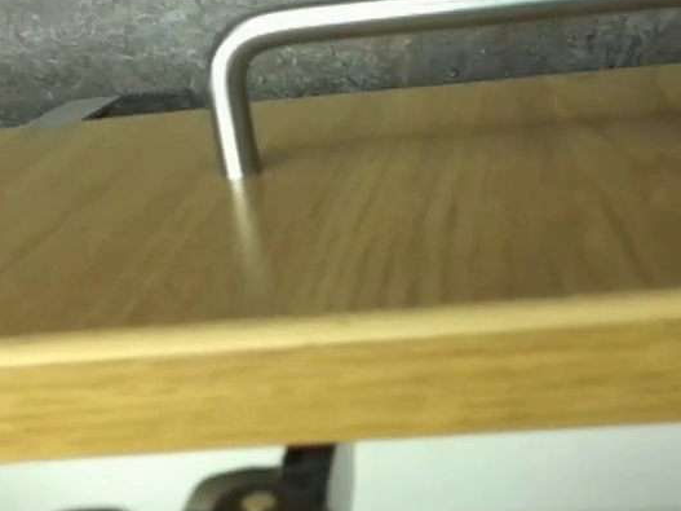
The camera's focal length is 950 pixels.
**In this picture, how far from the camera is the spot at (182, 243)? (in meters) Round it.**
The camera is 0.16 meters from the spot at (182, 243).

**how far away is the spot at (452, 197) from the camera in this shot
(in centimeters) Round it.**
Its depth is about 17 centimeters.

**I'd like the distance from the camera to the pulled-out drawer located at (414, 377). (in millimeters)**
Maybe 122 millimeters.

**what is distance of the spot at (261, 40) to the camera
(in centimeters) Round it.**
The spot at (261, 40) sits about 19 centimeters away.

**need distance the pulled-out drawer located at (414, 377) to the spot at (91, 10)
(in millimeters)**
About 922 millimeters apart.

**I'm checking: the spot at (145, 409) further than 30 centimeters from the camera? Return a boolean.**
false

